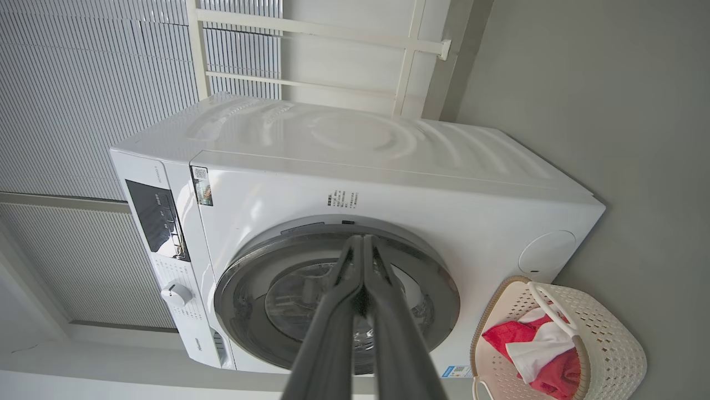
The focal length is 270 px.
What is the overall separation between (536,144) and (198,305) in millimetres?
840

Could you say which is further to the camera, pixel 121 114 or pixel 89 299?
pixel 89 299

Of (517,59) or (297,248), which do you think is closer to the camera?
(297,248)

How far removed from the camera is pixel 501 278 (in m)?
0.529

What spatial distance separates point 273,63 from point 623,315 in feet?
4.391

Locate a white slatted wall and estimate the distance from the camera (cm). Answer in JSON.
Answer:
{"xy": [84, 83], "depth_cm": 115.2}

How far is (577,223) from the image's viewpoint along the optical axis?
1.512ft

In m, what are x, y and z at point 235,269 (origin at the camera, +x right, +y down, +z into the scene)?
(-0.198, 0.078, 0.455)

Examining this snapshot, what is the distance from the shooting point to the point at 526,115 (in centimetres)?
69.1

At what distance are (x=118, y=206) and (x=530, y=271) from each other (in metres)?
1.885

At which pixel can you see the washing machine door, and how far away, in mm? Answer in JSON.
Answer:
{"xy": [244, 284], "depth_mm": 493}

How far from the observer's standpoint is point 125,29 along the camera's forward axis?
107.2cm

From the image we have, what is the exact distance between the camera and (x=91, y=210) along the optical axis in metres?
1.473

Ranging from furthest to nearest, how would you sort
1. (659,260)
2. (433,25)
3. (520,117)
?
(433,25) > (520,117) > (659,260)

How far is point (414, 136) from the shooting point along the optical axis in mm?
624

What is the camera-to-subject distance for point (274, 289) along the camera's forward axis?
0.531 meters

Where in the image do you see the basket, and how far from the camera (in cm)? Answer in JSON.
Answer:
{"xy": [610, 333], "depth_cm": 38.5}

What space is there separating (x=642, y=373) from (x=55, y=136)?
213.7 cm

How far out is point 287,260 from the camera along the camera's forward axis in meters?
0.475

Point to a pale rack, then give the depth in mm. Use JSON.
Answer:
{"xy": [410, 55], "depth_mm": 1088}

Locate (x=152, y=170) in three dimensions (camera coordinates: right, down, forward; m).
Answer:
(-0.301, -0.076, 0.403)
